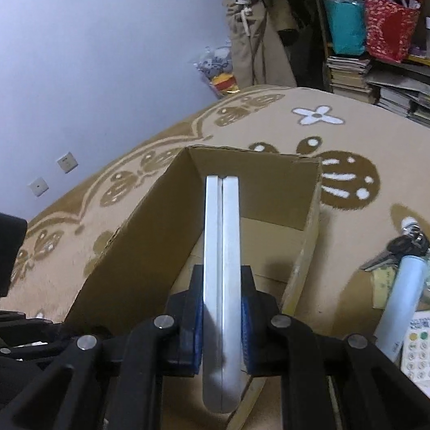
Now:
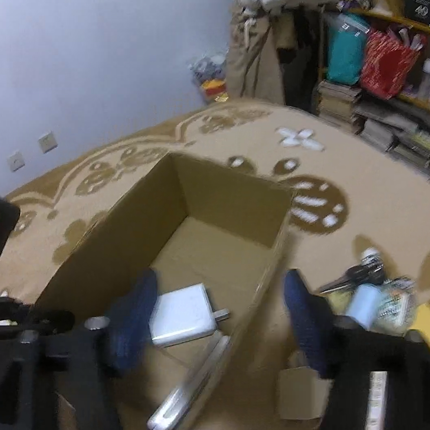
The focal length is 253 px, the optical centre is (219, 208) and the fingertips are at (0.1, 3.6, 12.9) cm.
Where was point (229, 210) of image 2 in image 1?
[255, 197]
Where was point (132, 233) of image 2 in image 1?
[157, 235]
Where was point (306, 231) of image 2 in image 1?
[340, 208]
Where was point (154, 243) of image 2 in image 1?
[182, 244]
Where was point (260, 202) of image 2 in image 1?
[285, 181]
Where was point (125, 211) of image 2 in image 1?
[148, 212]
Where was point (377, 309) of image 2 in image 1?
[425, 280]
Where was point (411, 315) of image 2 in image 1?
out of view
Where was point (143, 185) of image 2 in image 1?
[163, 182]
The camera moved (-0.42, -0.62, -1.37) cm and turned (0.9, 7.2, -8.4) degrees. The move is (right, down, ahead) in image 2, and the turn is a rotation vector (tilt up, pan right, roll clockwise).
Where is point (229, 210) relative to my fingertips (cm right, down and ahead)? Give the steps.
Match in image 1: (255, 197)
Lens distortion: small
With the camera's turn undone = (255, 197) rotated by (-0.9, -7.2, 8.4) degrees = (224, 204)
Shift in y = 204 − 210 = -6 px, too small to triangulate
Depth ≈ 28.3 cm
Right of the camera = (x − centre x) × depth / focal length = (229 − 219) × 28.3 / 253 = 1.1 cm
Down from the camera = (y − centre y) × depth / focal length = (210 − 208) × 28.3 / 253 = 0.2 cm
From the fingertips = (right, down, depth) − fingertips = (1.1, 0.2, 28.3) − (0.1, 3.6, 12.9) = (1.0, -3.4, 15.4) cm
Between the fingers? no
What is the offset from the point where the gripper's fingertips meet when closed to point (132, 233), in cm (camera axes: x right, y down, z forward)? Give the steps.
Match in image 1: (157, 235)
Lens distortion: too large to triangulate
Depth ≈ 24.1 cm
Right of the camera ≈ -8.7 cm
Down from the camera ≈ 2.4 cm
From the fingertips = (right, down, depth) − fingertips = (-8.7, 2.4, 24.1) − (0.1, 3.6, 12.9) = (-8.8, -1.2, 11.2) cm
Between the fingers? no
